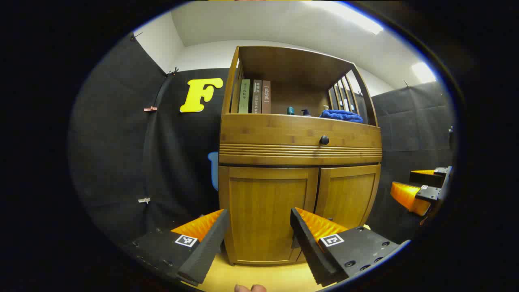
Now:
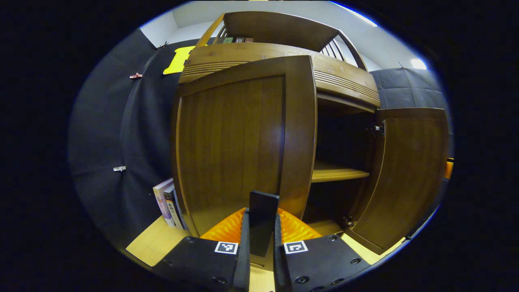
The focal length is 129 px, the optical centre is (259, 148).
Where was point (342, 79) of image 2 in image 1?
[353, 148]
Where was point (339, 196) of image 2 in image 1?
hidden
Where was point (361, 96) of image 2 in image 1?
[367, 159]
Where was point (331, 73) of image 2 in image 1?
[345, 145]
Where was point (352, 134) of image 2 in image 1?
hidden
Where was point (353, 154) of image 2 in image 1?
hidden
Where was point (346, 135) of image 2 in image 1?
hidden
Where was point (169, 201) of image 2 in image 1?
hidden
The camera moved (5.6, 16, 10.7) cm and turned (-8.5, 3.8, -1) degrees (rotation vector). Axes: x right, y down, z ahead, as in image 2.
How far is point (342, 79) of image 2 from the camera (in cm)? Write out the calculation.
Match in image 1: (353, 148)
Lens distortion: too large to triangulate
Depth by eye: about 24.2 cm
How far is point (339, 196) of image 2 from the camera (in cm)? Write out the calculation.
Match in image 1: hidden, so can't triangulate
Depth by eye: about 44.7 cm
